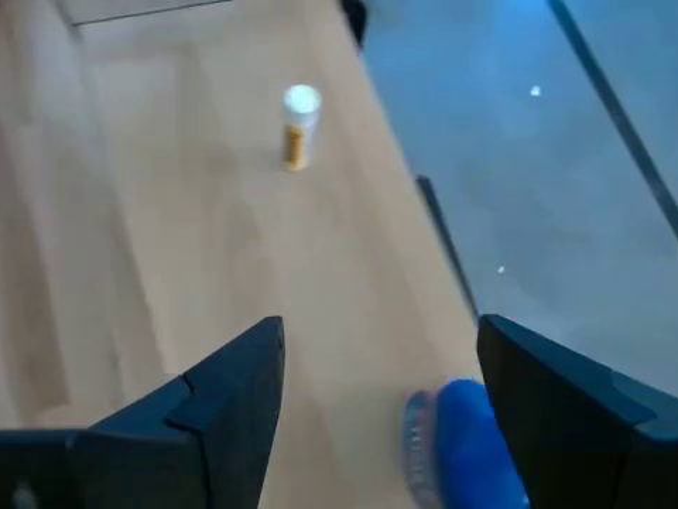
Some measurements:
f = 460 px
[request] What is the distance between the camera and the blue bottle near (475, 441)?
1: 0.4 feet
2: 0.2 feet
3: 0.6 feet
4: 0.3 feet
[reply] 3
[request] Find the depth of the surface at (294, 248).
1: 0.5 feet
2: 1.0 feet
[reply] 2
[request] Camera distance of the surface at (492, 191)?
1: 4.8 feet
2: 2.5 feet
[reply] 1
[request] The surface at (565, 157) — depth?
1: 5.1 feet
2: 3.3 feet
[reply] 1
